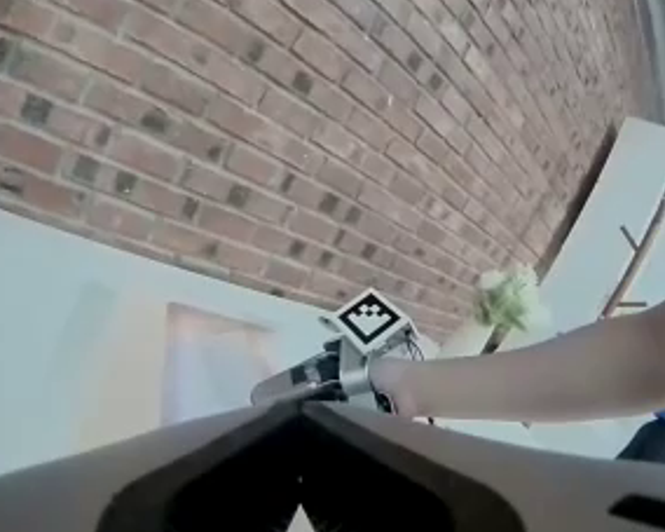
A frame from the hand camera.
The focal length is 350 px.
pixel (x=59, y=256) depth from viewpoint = 17 inches.
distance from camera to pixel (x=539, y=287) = 55 inches.
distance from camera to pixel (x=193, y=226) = 23 inches.
